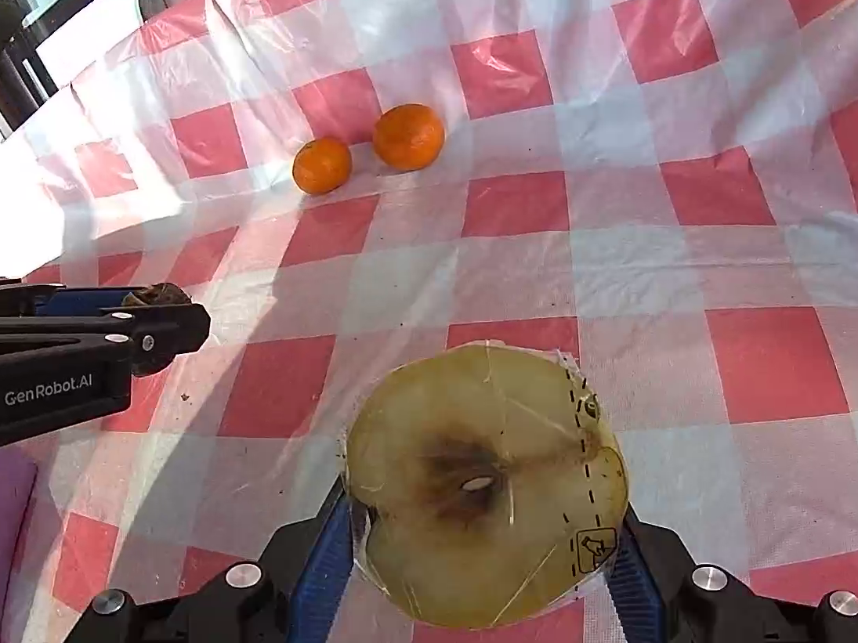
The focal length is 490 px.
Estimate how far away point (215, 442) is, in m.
0.211
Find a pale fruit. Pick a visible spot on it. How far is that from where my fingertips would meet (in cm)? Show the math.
Where the fingertips would meet: at (479, 498), depth ≈ 12.9 cm
Pale fruit: at (483, 457), depth ≈ 10.1 cm
Forward = object depth − fingertip depth = 10.1 − 12.9 = -2.8 cm
Right of the fingertips ≈ 0.1 cm
Down from the fingertips ≈ -1.7 cm
Straight-line distance = √(forward² + right² + down²) = √((-2.8)² + 0.1² + (-1.7)²) = 3.3 cm
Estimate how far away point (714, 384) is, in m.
0.176
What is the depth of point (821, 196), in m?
0.195
